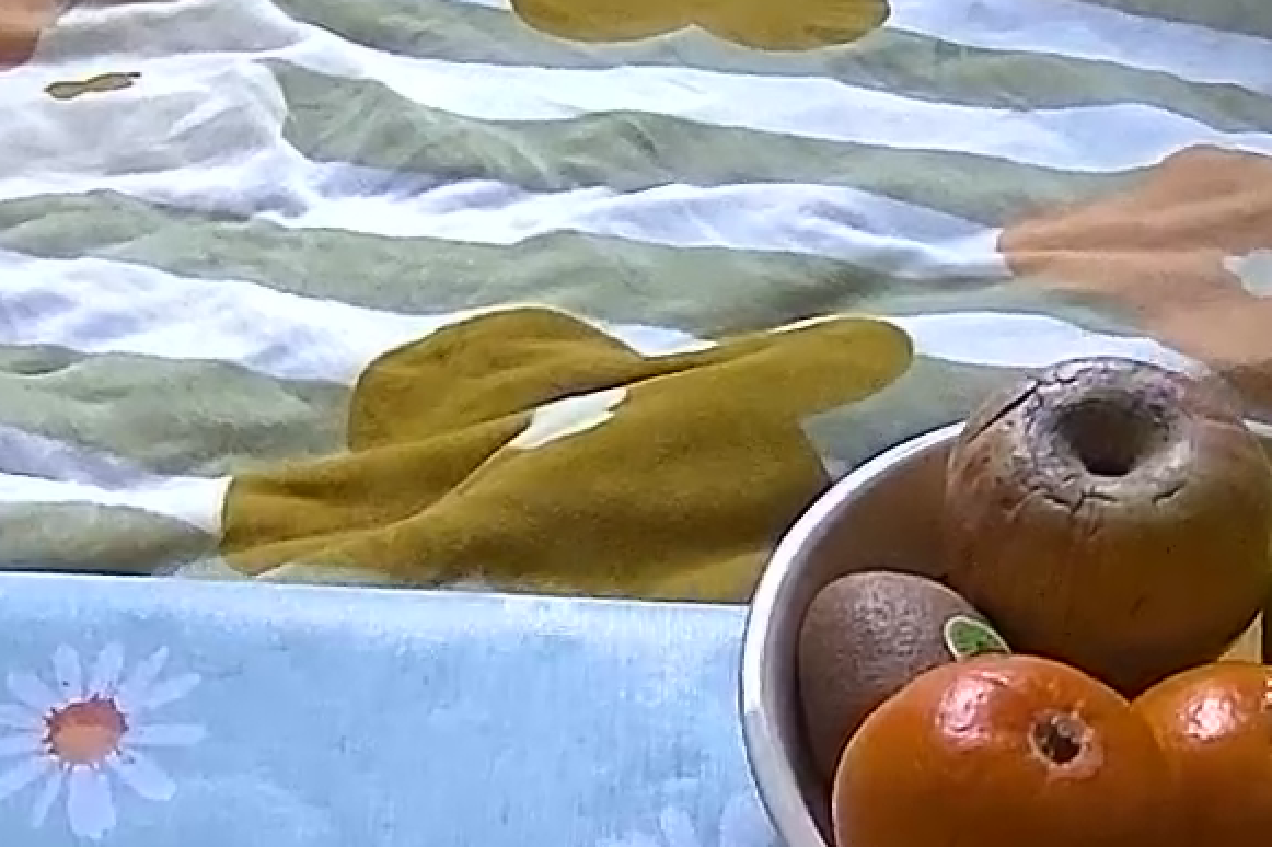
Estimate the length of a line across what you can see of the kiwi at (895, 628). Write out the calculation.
Actual size ≈ 3.8 cm
Endpoints: (800, 702), (949, 587)
Apparent size = √((949 − 800)² + (702 − 587)²) = 188 px
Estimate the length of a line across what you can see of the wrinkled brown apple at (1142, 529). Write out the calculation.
Actual size ≈ 6.9 cm
Endpoints: (952, 450), (1263, 579)
Apparent size = √((1263 − 952)² + (579 − 450)²) = 337 px
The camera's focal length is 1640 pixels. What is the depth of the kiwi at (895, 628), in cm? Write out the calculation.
Depth = focal length × actual size ÷ apparent size = 1640 × 3.8 ÷ 188 = 33.1 cm
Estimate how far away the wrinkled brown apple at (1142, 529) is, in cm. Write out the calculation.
Depth = focal length × actual size ÷ apparent size = 1640 × 6.9 ÷ 337 = 33.6 cm
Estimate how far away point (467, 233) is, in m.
0.831
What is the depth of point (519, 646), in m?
0.355
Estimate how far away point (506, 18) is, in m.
0.996
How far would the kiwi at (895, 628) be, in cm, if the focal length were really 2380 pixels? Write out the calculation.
Depth = focal length × actual size ÷ apparent size = 2380 × 3.8 ÷ 188 = 48.1 cm
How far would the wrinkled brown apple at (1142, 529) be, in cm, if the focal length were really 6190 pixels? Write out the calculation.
Depth = focal length × actual size ÷ apparent size = 6190 × 6.9 ÷ 337 = 126.7 cm
